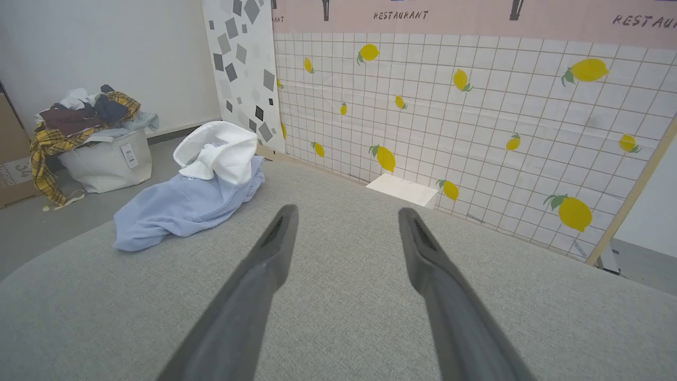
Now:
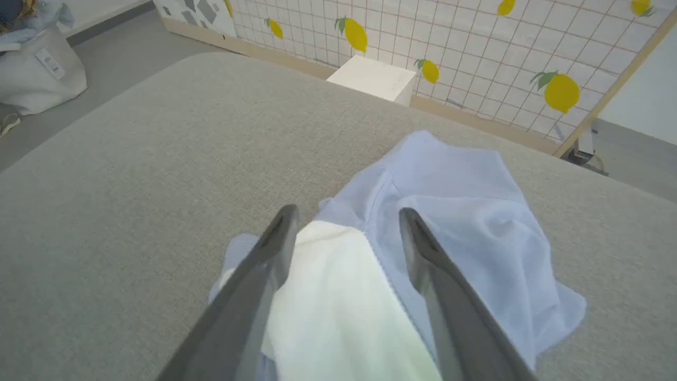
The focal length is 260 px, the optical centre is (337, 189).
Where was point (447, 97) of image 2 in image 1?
[468, 213]
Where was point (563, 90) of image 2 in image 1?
[575, 210]
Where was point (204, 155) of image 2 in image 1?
hidden
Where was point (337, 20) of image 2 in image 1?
[371, 147]
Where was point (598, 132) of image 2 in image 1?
[619, 252]
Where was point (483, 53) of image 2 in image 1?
[497, 178]
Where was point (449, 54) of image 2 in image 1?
[467, 177]
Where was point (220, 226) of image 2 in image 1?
[294, 289]
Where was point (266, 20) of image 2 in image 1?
[313, 143]
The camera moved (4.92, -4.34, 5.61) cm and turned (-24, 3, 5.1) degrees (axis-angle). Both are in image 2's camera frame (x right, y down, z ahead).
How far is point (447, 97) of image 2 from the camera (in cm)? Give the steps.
Same point in image 1: (468, 213)
Lens distortion: small
Corrected for the turn = (468, 213) rotated by (24, -3, -5.1) degrees = (455, 90)
Disparity in x = 455 - 447 = 8 px, too small to triangulate
Depth ≈ 81.3 cm
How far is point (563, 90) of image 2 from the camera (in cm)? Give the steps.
Same point in image 1: (575, 210)
Lens distortion: too large to triangulate
Depth ≈ 63.4 cm
